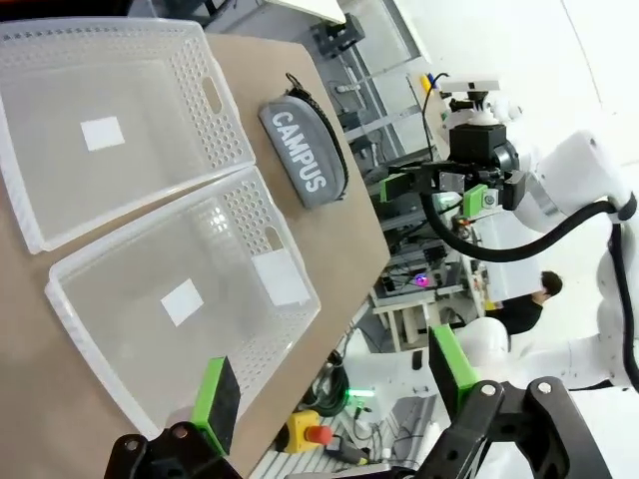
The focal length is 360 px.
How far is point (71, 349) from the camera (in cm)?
27.2
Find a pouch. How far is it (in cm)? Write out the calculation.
Pixel: (305, 152)
Edge pixels: (282, 96), (335, 201)
Apparent size = √((335 - 282)² + (201 - 96)²) = 118 px
Actual size ≈ 20.8 cm
Distance = focal length · actual size / apparent size = 360 · 20.8 / 118 = 63.5 cm
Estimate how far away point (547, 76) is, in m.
2.773
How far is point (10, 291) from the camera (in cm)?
23.1
